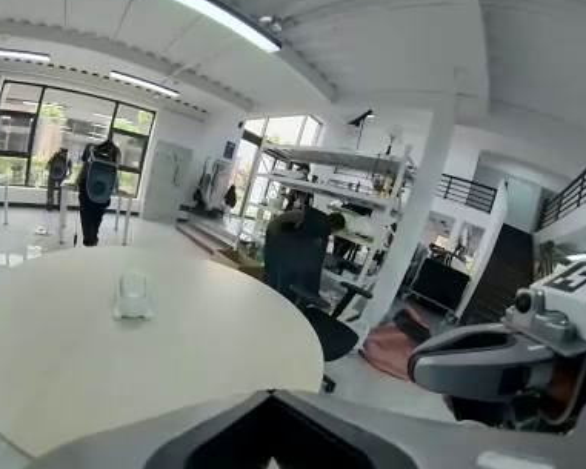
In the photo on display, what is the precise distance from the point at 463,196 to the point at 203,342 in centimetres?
870.5

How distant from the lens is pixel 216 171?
599.4 centimetres

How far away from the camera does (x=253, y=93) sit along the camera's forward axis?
3911mm

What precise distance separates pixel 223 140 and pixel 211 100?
64.16 inches

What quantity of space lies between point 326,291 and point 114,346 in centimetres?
238.9

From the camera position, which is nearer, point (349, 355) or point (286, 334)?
point (286, 334)

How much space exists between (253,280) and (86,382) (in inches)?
30.20

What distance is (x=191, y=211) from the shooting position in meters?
5.870

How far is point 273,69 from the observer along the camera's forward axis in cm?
299.1

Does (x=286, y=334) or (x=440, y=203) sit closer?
(x=286, y=334)

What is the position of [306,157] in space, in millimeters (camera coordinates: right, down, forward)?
(196, -1048, 3192)

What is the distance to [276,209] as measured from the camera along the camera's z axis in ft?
10.049

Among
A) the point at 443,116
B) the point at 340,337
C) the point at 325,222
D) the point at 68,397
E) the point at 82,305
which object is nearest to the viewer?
the point at 68,397

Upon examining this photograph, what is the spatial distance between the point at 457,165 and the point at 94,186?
912.4 cm

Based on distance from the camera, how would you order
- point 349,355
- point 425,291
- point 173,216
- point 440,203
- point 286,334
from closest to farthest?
point 286,334, point 349,355, point 425,291, point 173,216, point 440,203

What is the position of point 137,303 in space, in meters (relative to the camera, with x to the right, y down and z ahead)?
(-0.364, 0.153, 0.454)

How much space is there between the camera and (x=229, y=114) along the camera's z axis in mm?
5250

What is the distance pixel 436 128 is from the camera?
2.308 m

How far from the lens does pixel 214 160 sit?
19.357ft

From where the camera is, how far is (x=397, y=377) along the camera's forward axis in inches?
71.88

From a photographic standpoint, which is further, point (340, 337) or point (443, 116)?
point (443, 116)

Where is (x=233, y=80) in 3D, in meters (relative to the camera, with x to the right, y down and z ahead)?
(-0.913, -2.592, 3.557)

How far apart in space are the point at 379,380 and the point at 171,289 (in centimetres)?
188.3
